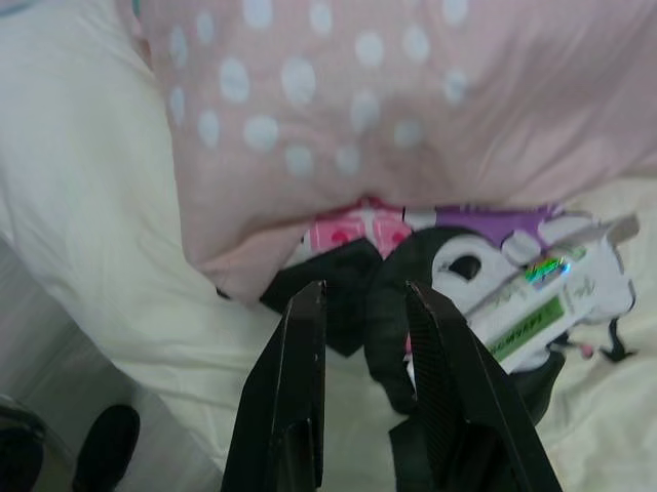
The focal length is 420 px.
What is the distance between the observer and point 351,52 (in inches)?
6.44

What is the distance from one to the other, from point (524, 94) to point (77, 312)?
0.806ft

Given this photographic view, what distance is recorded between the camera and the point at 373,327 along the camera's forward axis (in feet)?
0.770

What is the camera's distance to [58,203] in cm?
21.3

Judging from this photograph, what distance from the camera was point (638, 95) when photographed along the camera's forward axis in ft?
0.705

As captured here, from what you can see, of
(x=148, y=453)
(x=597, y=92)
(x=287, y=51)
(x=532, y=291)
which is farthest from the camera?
(x=148, y=453)

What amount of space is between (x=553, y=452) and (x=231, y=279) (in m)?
0.198

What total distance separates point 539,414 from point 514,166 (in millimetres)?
137

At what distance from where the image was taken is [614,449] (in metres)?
0.233

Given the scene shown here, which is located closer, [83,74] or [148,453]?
[83,74]

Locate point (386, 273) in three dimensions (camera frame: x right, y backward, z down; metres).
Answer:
(0.033, -0.240, 0.018)

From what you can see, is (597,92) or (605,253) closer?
(597,92)

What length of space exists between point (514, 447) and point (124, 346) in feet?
0.698

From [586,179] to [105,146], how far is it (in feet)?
0.847

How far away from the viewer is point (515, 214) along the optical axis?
0.839 feet

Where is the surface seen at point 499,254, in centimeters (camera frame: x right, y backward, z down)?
(10.3, -25.2, 0.8)

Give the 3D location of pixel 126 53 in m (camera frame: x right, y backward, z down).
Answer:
(-0.112, -0.232, -0.104)

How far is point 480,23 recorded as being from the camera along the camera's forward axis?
0.170 metres

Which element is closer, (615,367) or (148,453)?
(615,367)

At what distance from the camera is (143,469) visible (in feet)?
2.047

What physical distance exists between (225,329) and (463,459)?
0.167m

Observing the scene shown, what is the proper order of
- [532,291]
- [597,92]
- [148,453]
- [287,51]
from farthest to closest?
[148,453] → [532,291] → [597,92] → [287,51]

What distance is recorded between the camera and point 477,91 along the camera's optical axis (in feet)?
0.580
